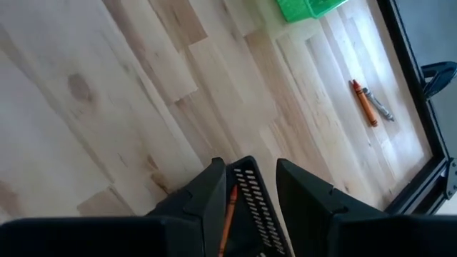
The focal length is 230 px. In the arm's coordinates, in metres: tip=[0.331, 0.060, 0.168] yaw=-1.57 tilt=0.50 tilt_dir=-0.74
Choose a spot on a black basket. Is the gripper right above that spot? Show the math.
Black basket: pixel (255, 208)
Spot straight below the gripper: (190, 143)
Gap right in the picture ~ 0.078 m
Gap up in the picture ~ -0.081 m
Picture right, in the arm's axes = (cos(yaw), sin(yaw)) = (cos(-1.57), sin(-1.57)) = (0.001, -1.000)
Picture up, in the arm's axes = (-sin(yaw), cos(yaw)) = (1.000, 0.001)
Move = gap right * picture right + gap up * picture up = 0.078 * (0.001, -1.000) + (-0.081) * (1.000, 0.001) = (-0.081, -0.078) m
Goal = tip + move = (0.331, 0.060) + (-0.081, -0.078) = (0.250, -0.018) m
Length of the move = sqrt((-0.081)**2 + (-0.078)**2) = 0.112 m
Lined up (within 0.02 m)? 0.112 >= 0.02, so no
